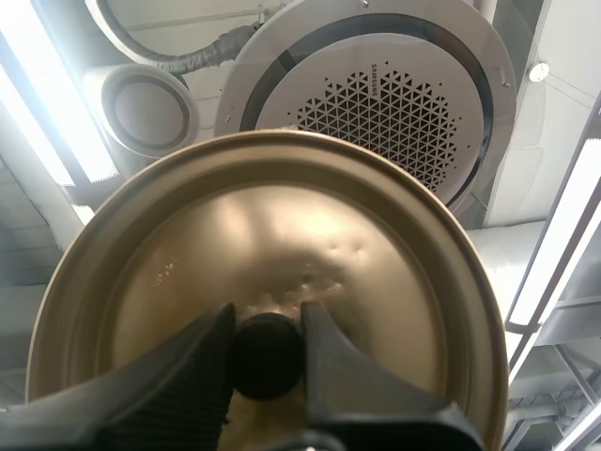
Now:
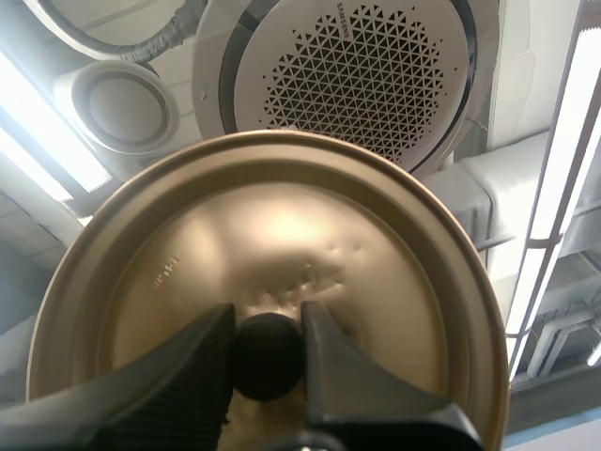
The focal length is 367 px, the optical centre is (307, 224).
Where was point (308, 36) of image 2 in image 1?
[339, 86]
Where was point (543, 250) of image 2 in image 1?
[520, 335]
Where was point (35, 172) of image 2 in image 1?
[44, 151]
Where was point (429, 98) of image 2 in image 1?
[439, 167]
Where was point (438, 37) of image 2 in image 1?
[457, 114]
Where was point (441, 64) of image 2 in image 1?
[456, 139]
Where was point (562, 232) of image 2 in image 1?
[540, 322]
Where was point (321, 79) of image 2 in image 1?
[342, 128]
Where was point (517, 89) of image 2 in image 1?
[522, 178]
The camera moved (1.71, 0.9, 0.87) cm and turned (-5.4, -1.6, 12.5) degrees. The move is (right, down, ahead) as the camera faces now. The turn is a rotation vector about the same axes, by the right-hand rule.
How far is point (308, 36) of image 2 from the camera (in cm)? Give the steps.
Match in image 1: (339, 86)
Lens distortion: small
Corrected for the turn = (339, 86) rotated by (5.4, 1.6, -12.5) degrees = (315, 40)
Parallax in x = 315 - 308 = 7 px, too small to triangulate
Estimated depth ≈ 96.5 cm
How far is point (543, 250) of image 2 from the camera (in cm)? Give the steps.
Match in image 1: (520, 335)
Lens distortion: small
Corrected for the turn = (520, 335) rotated by (5.4, 1.6, -12.5) degrees = (545, 251)
Parallax in x = 545 - 543 = 2 px, too small to triangulate
Estimated depth ≈ 175.2 cm
